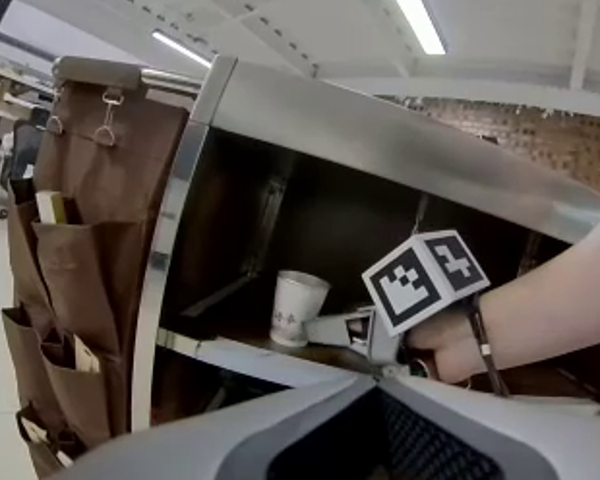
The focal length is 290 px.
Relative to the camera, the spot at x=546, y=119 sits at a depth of 166.0 centimetres.
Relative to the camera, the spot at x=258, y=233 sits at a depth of 66.4 centimetres.
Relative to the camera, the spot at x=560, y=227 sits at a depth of 26.3 centimetres.
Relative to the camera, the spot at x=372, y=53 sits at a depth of 228.4 centimetres.
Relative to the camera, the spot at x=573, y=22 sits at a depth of 103.3 centimetres.
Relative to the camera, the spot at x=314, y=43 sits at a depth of 244.5 centimetres.
